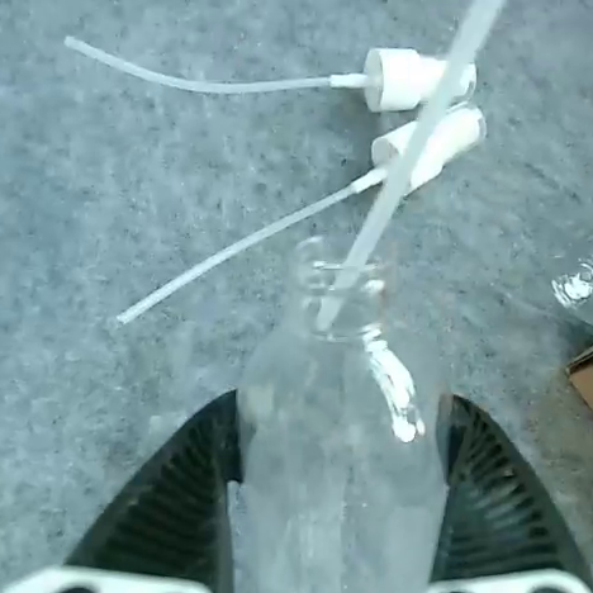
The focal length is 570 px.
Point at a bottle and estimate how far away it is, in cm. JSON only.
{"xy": [368, 531], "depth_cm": 12.5}
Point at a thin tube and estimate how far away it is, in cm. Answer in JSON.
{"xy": [374, 179], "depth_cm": 21.5}
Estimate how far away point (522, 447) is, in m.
0.19
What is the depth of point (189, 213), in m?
0.20
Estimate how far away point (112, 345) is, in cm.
18.0
